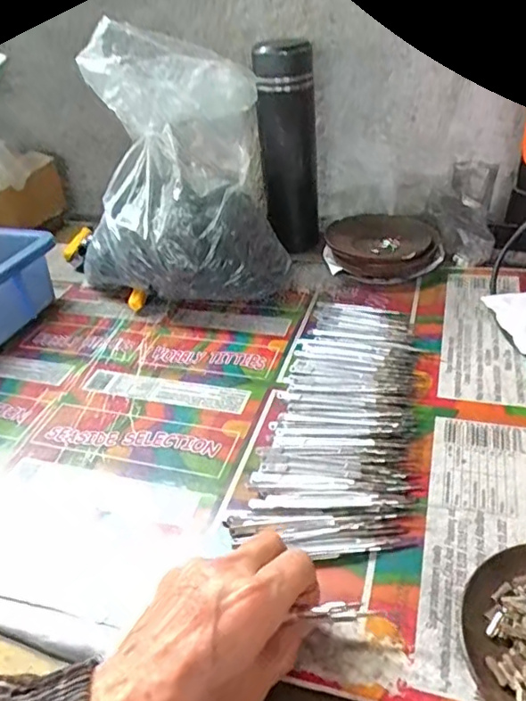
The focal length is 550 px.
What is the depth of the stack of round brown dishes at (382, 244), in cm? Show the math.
Edge pixels: (323, 247), (443, 251)
Actual size: about 13.9 cm
Size in the image = sqrt((443 - 323)^2 + (251 - 247)^2) = 120 px
Distance = focal length * actual size / size in the image = 550 * 13.9 / 120 = 63.7 cm
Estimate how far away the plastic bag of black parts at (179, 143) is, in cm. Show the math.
Edge pixels: (169, 36), (169, 300)
Actual size: about 26.0 cm
Size in the image = 300 - 36 = 264 px
Distance = focal length * actual size / size in the image = 550 * 26.0 / 264 = 54.2 cm
